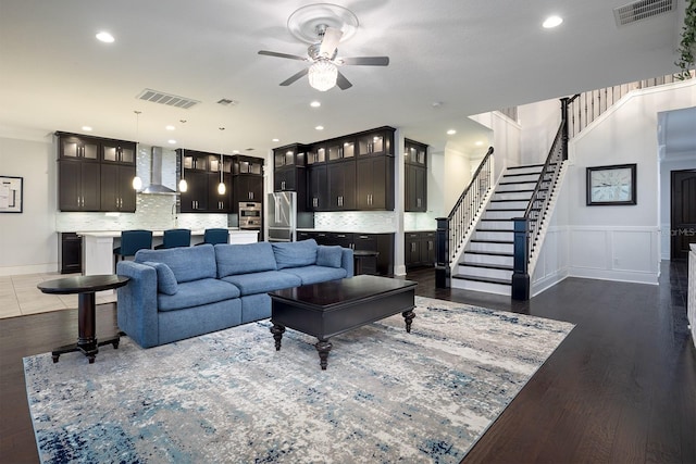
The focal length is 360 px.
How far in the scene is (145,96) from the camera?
5.44m

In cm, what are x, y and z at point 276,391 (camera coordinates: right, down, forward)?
(-48, 107, 240)

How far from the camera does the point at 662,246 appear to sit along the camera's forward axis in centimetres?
998

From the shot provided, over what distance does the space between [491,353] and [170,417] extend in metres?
2.46

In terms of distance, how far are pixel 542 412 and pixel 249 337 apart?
251cm

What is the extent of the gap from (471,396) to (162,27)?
13.8 ft

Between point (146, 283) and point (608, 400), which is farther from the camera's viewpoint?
point (146, 283)

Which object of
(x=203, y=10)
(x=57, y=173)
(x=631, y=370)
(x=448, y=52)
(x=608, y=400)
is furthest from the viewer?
(x=57, y=173)

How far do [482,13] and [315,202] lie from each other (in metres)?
6.21

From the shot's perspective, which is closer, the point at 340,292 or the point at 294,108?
the point at 340,292

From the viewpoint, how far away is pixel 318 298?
297 centimetres

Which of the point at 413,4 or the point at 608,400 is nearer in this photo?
the point at 608,400

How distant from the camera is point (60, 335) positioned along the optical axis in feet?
11.8

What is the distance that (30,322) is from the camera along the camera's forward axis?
4.03 metres

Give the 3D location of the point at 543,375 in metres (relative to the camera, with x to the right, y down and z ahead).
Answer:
(1.45, 1.07, 2.67)

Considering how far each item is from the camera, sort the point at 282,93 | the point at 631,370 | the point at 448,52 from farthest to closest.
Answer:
the point at 282,93 → the point at 448,52 → the point at 631,370

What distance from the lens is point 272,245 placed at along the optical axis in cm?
491

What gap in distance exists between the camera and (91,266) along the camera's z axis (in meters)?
5.93

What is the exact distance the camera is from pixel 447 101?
230 inches

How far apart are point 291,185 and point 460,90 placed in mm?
5102

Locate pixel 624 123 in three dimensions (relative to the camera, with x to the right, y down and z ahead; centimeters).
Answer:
(520, -204, 675)

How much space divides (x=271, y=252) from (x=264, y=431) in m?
2.99

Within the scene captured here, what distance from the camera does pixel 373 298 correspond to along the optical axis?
3.17m
